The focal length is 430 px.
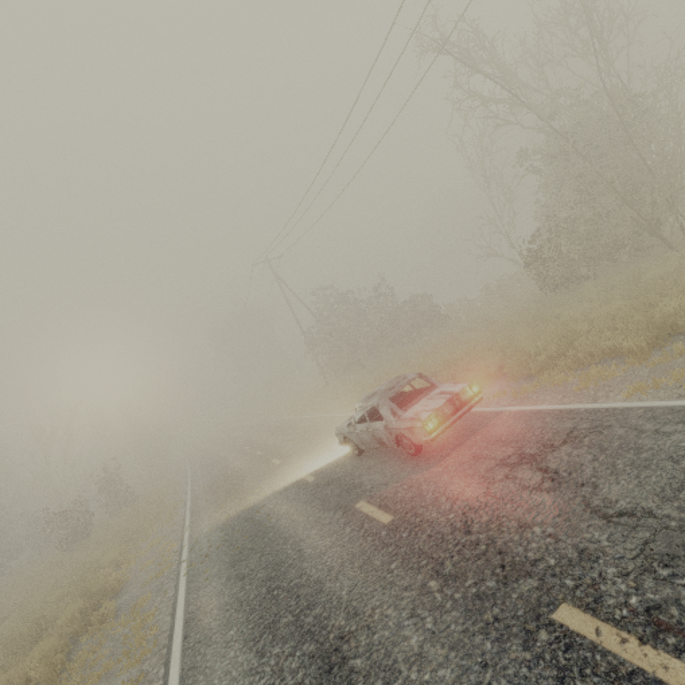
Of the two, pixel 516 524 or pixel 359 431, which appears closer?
pixel 516 524

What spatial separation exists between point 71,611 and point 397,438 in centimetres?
947

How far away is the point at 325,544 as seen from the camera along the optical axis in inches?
296

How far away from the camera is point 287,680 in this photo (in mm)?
4903

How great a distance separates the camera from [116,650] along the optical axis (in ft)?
29.7

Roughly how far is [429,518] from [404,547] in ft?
1.91

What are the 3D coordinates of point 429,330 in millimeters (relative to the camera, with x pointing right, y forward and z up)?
(6161, 29733, 874)

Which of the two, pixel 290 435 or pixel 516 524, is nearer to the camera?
pixel 516 524

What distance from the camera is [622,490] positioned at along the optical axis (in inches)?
181

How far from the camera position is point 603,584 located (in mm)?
3634

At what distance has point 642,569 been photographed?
3551mm

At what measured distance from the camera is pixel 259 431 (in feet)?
104

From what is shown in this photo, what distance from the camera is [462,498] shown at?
6332mm

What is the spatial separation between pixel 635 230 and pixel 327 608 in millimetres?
17462

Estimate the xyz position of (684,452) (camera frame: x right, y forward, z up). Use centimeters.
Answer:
(378, 463, -122)

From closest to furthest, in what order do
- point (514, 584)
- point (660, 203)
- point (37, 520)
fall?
point (514, 584)
point (660, 203)
point (37, 520)

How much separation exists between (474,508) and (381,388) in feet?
14.5

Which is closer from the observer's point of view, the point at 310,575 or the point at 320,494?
the point at 310,575

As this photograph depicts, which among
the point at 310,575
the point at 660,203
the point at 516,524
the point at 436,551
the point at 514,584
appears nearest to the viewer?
the point at 514,584

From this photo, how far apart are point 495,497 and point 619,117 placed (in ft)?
47.5

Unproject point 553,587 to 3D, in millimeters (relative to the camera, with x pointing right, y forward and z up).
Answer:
(1917, 3903, -2207)
